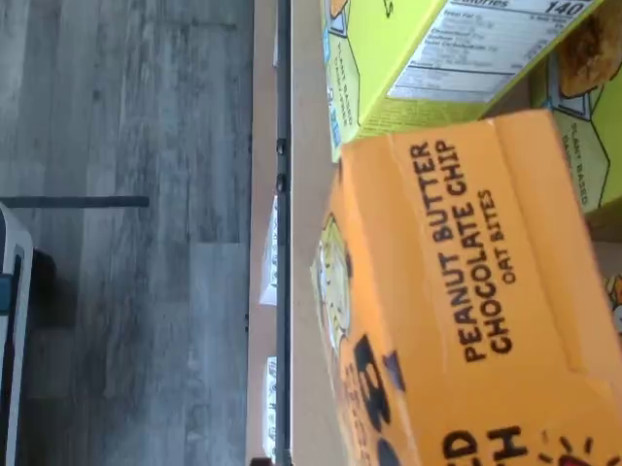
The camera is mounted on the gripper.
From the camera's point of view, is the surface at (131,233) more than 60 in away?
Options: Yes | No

No

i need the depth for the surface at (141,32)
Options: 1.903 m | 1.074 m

1.074 m

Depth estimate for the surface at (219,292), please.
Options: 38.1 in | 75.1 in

38.1 in

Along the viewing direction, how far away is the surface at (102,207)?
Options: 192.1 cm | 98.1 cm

98.1 cm

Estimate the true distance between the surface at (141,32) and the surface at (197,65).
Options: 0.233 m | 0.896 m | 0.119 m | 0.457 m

0.119 m

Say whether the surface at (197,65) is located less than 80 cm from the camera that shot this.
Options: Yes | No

No

